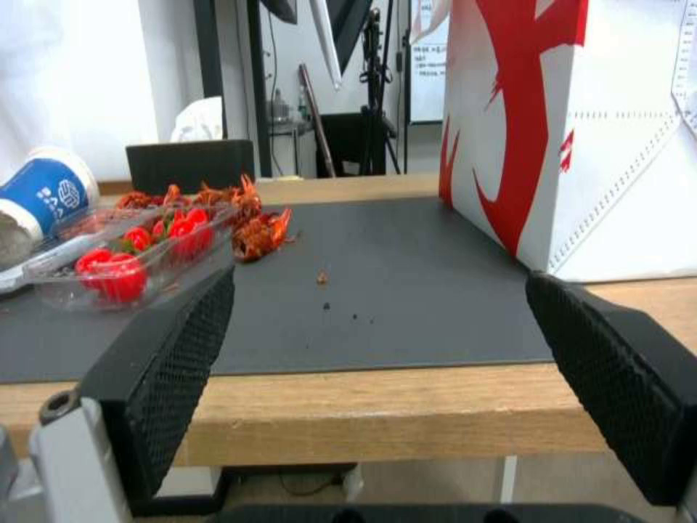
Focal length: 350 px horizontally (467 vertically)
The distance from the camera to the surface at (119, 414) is 6.9 cm.
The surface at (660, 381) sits 7.3 cm from the camera.
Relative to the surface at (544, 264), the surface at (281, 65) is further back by 237.8 cm.
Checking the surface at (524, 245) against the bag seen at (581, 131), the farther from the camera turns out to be the surface at (524, 245).
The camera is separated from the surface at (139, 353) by 8.0 cm.
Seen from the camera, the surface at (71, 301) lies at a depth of 27.9 cm.
